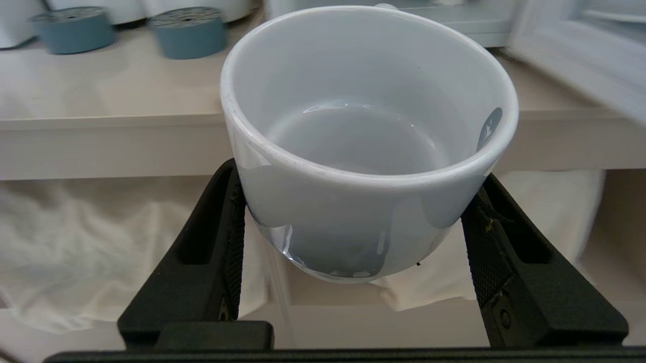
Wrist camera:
[request] From the camera, how far is pixel (551,196)?
[1] 0.59 m
[2] 0.30 m
[reply] 1
[request] i need the depth for pixel (74,168)
[1] 0.45 m
[2] 1.24 m
[3] 0.75 m
[4] 0.27 m
[reply] 1
[request] Of pixel (96,248) and pixel (75,30), which is a longer way from the camera?
[1] pixel (96,248)
[2] pixel (75,30)
[reply] 1
[request] Tell me which of pixel (48,195) and pixel (459,18) sits nearer to the lens.
[1] pixel (48,195)
[2] pixel (459,18)
[reply] 2
[request] How far does pixel (624,247) lie from the point of view of this shot?
[1] 0.48 m
[2] 0.30 m
[3] 1.27 m
[4] 0.78 m
[reply] 4
